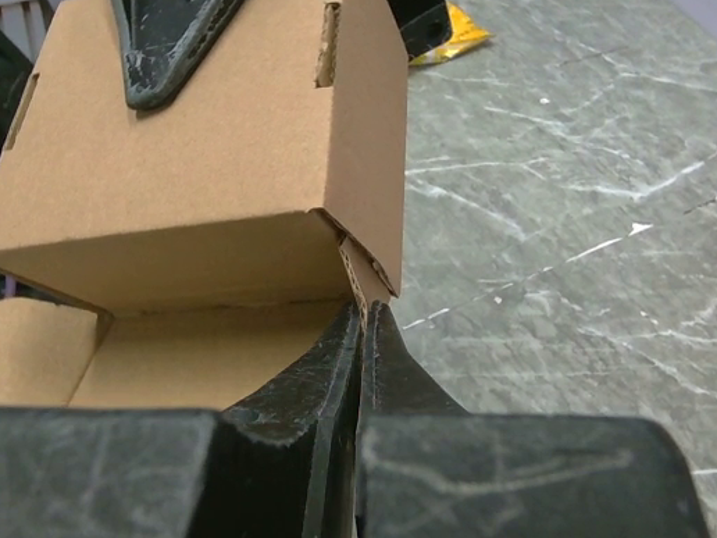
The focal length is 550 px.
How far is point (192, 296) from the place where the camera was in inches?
6.96

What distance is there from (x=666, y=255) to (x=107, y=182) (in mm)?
472

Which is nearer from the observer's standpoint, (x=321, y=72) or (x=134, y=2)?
(x=321, y=72)

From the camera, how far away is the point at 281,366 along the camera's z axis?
168 millimetres

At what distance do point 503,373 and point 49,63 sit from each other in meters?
0.348

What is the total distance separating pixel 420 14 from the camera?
221mm

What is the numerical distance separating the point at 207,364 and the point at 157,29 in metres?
0.102

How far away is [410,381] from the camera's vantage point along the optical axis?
0.091 meters

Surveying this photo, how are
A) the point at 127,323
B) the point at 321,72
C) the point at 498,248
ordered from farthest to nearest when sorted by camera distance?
the point at 498,248
the point at 127,323
the point at 321,72

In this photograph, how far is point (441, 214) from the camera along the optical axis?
1.611 feet

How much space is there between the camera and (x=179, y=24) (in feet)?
0.511

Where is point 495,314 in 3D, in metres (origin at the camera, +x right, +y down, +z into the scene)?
(0.111, 0.037, 0.439)

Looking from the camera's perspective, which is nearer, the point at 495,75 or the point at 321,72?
the point at 321,72

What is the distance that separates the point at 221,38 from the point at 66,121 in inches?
2.10

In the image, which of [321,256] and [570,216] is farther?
[570,216]

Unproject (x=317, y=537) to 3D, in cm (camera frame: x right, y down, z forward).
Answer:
(-0.5, 3.1, 6.5)

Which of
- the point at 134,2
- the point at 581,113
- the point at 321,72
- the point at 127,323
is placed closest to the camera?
the point at 321,72

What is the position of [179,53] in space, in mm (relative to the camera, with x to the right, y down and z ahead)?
(-50, -60, 152)

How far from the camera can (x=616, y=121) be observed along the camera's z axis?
56.1 centimetres

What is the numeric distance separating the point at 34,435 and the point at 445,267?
438mm

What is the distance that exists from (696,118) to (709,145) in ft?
0.129

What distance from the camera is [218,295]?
175mm

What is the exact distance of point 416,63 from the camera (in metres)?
0.593
